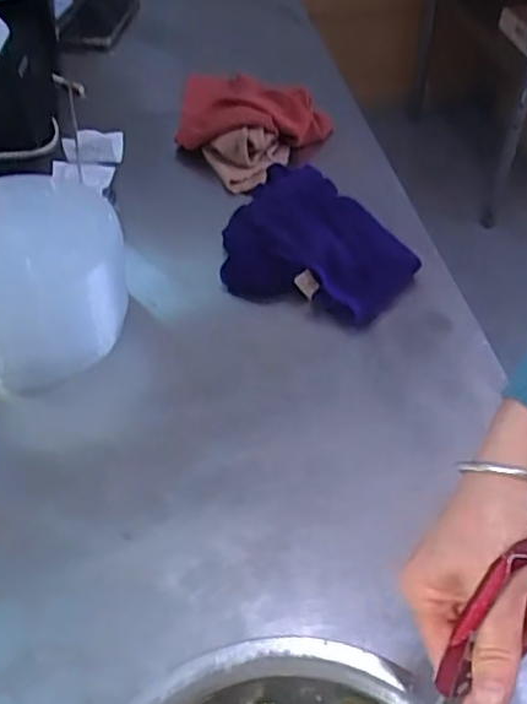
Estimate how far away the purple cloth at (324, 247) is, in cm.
74.7
